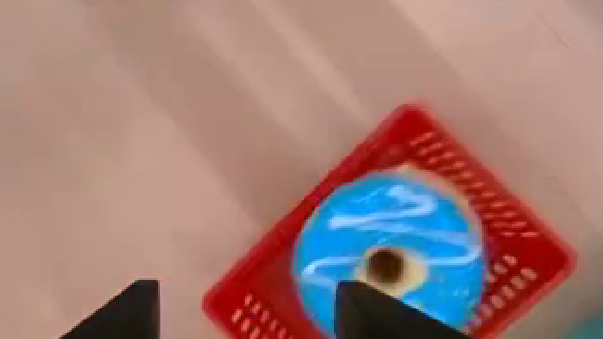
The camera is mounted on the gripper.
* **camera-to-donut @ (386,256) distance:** 27.9 centimeters.
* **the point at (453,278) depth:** 27.3 centimeters.
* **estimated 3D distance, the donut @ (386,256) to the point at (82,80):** 22.2 centimeters.
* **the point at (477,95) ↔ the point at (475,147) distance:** 2.9 centimeters.
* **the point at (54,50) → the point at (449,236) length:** 26.5 centimeters.
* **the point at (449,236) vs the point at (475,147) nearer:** The point at (449,236).
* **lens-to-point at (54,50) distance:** 37.3 centimeters.
